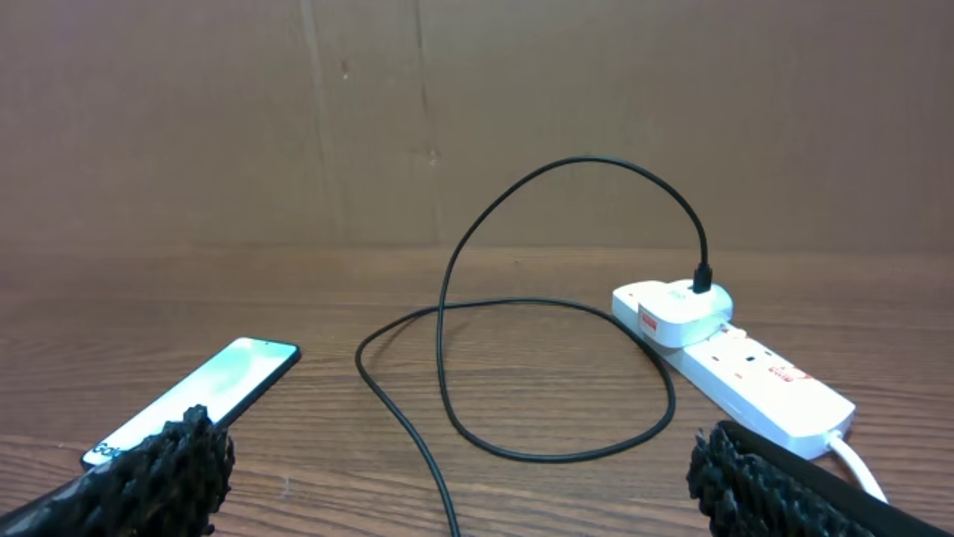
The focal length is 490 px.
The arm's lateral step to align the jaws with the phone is 20.5cm to the left.
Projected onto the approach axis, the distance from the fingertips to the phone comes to 25.4cm.
